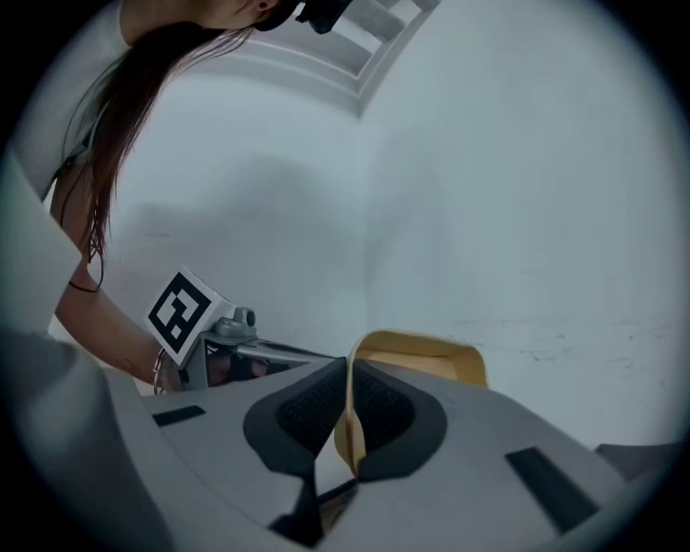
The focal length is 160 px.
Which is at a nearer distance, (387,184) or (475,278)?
(475,278)

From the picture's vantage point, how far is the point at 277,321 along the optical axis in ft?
1.17

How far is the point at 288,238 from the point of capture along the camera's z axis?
37.4 centimetres

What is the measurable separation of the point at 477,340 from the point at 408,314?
15.0 centimetres

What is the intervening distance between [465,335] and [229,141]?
66.0 cm

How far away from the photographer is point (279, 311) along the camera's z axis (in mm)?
360

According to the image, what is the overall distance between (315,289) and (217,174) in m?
0.37

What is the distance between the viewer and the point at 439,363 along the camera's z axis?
0.14 m

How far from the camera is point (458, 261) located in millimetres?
253

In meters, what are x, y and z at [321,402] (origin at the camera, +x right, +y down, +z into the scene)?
(-0.013, 0.067, 0.072)

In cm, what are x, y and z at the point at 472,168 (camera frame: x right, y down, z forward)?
(22.6, -19.1, 21.6)

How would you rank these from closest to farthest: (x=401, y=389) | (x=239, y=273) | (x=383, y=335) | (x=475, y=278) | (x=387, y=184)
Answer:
(x=401, y=389)
(x=383, y=335)
(x=475, y=278)
(x=239, y=273)
(x=387, y=184)

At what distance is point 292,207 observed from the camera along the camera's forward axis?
0.38 m

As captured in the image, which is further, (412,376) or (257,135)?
(257,135)

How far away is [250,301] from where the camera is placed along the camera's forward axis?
326 millimetres

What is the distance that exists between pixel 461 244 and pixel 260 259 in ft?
1.33

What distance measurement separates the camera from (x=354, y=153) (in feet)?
1.56

